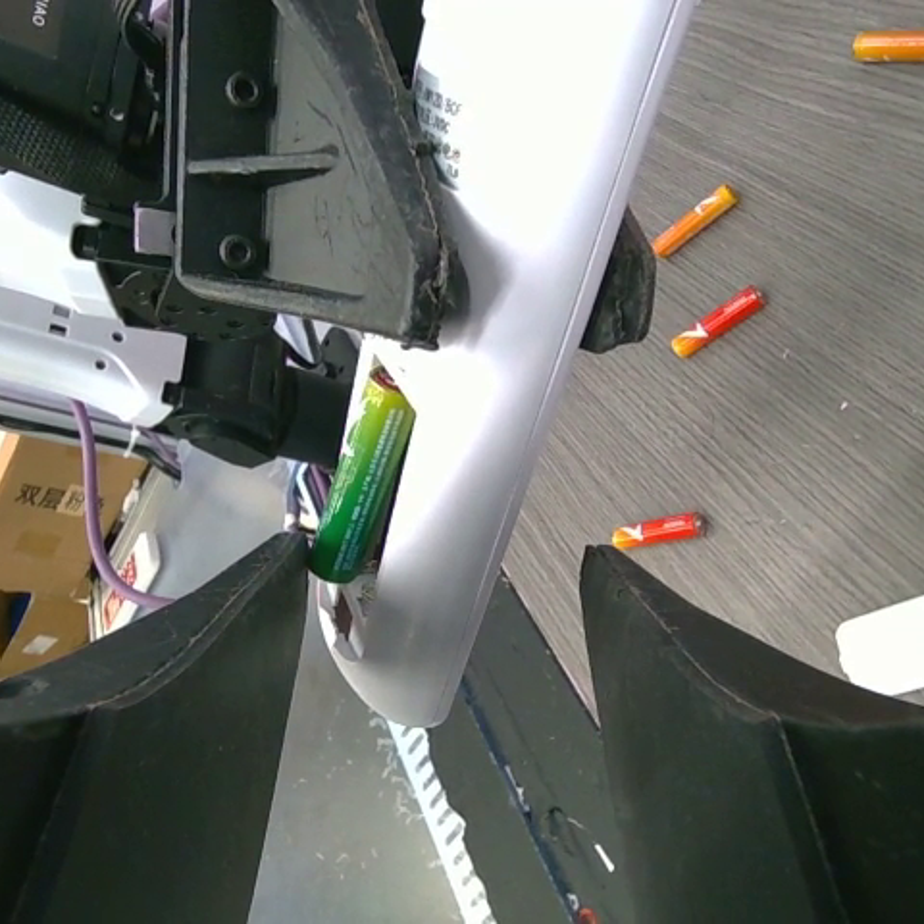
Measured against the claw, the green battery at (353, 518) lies left.
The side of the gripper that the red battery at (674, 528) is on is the right.
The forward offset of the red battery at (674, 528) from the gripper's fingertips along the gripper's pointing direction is 0.10 m.
